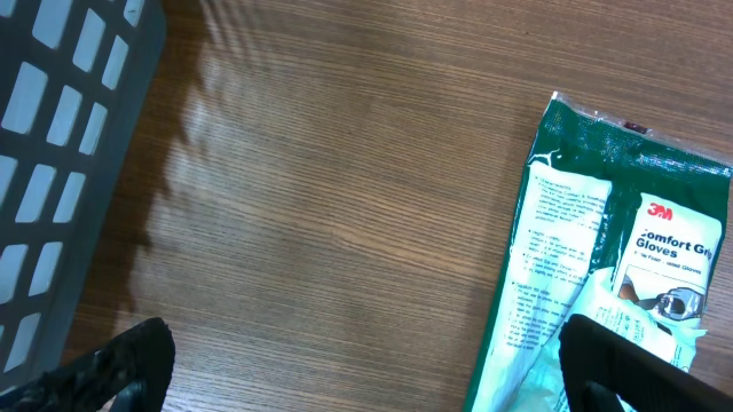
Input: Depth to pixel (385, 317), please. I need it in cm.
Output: Roughly 23.5 cm from the viewpoint.
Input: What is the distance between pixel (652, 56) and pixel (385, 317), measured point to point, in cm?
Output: ~25.3 cm
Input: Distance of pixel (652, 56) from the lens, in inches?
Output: 9.9 in.
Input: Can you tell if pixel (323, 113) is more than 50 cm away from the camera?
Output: No.
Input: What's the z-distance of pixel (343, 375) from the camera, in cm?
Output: It's roughly 23.2 cm from the lens.
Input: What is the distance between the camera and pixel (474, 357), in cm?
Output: Roughly 23.4 cm from the viewpoint.
